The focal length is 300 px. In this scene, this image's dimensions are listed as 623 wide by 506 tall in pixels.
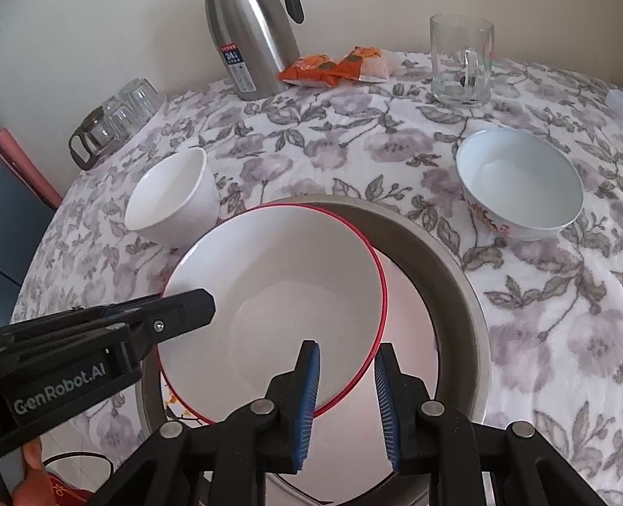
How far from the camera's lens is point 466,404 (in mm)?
123

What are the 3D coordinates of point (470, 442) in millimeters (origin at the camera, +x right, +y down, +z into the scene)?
(37, 45, 55)

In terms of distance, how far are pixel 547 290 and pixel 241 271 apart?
0.754 ft

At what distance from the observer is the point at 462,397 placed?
126 millimetres

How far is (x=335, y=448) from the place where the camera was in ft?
0.461

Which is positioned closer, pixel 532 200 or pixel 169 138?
pixel 532 200

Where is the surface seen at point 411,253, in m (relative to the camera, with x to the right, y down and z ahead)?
(0.061, 0.000, 0.180)

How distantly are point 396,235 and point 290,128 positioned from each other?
26.0 cm

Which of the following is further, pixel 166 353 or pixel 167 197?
pixel 167 197

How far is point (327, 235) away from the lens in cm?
15.4

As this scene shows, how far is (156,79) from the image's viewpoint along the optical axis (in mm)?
612

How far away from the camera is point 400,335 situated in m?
0.157

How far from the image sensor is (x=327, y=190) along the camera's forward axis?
0.302 m

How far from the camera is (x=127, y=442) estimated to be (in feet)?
0.723

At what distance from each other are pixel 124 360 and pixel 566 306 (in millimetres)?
277

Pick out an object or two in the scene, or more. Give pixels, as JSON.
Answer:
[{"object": "clear glass mug", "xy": [461, 58]}]

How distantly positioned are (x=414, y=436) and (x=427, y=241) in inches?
5.27

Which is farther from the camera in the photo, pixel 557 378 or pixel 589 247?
pixel 589 247
